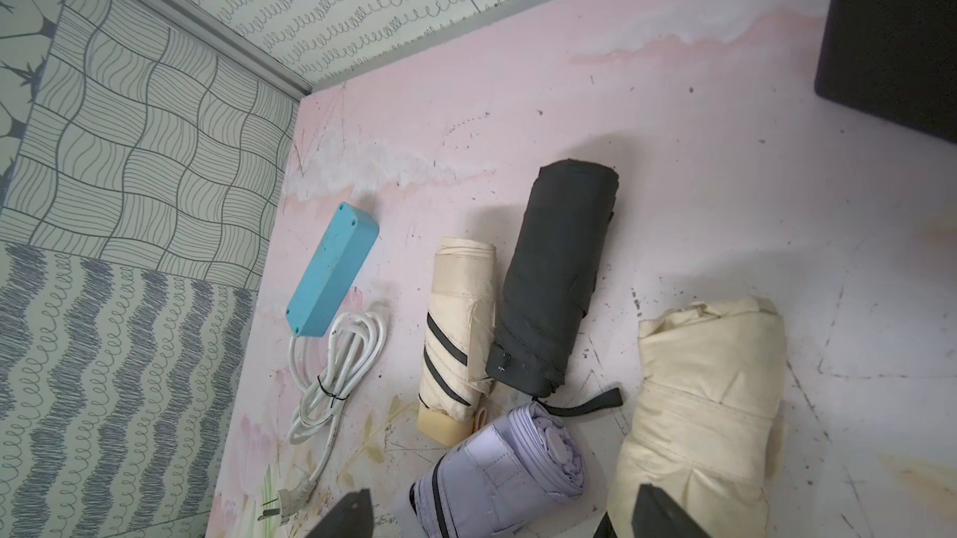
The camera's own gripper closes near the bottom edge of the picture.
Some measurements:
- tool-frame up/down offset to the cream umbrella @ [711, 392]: Down 2 cm
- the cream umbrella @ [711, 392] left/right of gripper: Right
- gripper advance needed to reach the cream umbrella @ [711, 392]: 7 cm
